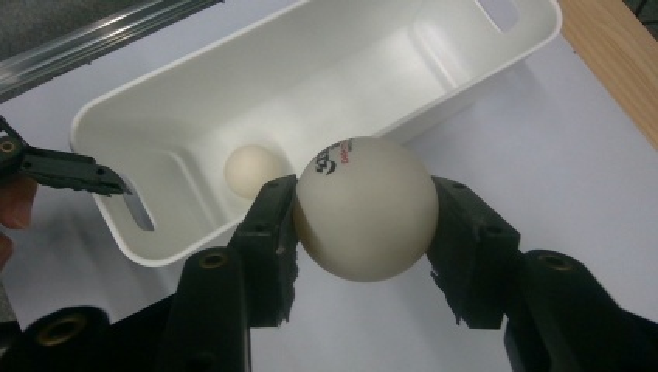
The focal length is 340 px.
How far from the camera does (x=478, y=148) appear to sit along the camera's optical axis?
0.278m

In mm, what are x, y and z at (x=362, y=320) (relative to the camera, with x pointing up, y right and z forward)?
(-100, 25, 251)

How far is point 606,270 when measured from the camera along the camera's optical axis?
261mm

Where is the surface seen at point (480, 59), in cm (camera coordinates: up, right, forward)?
(9.9, 11.9, 26.4)

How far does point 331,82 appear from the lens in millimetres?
283

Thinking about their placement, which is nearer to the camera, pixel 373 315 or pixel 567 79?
pixel 373 315

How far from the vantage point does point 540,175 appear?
10.83 inches

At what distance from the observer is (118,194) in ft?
0.554

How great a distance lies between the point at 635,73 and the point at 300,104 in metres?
0.311

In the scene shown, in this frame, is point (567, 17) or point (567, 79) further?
point (567, 17)

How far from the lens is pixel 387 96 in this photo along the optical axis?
28.3 cm

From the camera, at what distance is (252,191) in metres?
0.233

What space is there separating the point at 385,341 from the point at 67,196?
0.891 ft

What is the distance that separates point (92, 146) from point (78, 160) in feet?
0.127

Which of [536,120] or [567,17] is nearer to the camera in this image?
[536,120]

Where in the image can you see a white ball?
(365, 205)

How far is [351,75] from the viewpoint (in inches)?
11.22

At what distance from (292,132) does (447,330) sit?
19.4 centimetres

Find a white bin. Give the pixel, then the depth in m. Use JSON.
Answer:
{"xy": [349, 70], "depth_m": 0.286}
